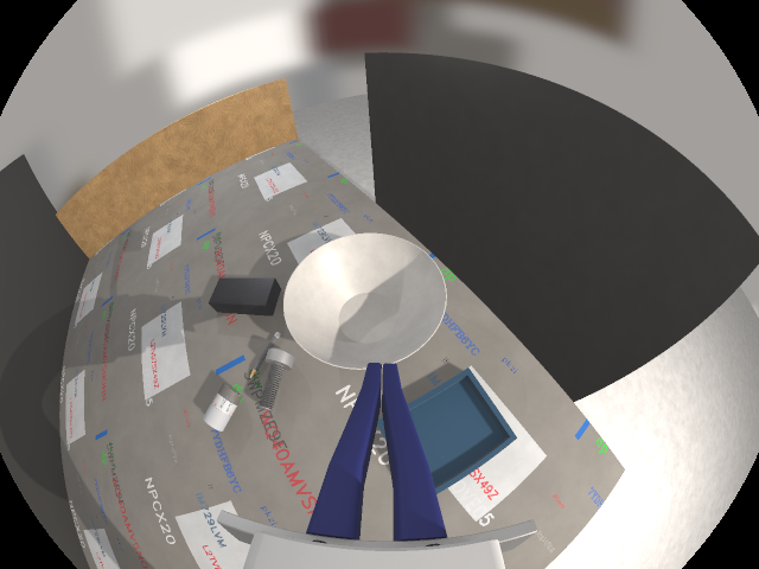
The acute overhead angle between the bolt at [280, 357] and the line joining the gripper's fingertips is 84°.
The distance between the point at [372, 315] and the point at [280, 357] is 143 mm.
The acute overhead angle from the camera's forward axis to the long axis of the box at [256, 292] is 83°.
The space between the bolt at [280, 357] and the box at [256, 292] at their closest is 70 mm.
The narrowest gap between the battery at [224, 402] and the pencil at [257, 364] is 24 mm.
